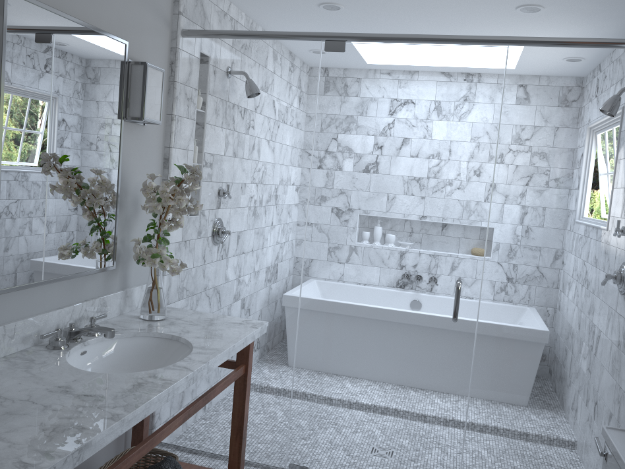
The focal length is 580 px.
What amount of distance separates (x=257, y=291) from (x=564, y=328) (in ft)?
10.5

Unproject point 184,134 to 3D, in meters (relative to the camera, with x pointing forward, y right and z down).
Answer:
(6.14, -1.35, -1.05)

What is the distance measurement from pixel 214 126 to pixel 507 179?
3.43m

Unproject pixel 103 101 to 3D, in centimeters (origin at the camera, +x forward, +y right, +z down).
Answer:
(235, -84, -54)

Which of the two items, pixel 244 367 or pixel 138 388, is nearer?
pixel 138 388

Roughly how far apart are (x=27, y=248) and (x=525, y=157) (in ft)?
20.2

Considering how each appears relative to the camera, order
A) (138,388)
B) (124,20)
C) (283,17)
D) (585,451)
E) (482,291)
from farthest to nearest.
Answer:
(482,291) → (585,451) → (283,17) → (124,20) → (138,388)

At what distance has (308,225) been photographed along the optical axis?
709 cm

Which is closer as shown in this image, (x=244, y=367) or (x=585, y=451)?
(x=244, y=367)

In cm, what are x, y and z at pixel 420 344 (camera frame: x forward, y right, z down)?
(561, 103, 105)

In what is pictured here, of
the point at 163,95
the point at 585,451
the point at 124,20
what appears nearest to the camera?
the point at 124,20

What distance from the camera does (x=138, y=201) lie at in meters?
2.74

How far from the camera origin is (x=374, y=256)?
6.70 meters

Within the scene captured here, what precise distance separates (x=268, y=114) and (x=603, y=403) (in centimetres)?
460

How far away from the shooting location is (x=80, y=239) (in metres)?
2.30

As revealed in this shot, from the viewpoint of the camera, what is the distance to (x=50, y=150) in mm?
2081

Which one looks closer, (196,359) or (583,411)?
(196,359)

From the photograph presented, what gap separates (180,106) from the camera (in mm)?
6267

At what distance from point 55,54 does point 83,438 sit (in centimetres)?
133

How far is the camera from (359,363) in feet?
18.7

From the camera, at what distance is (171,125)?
2.89 metres

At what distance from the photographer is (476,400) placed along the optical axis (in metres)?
5.46

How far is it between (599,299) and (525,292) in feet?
3.65
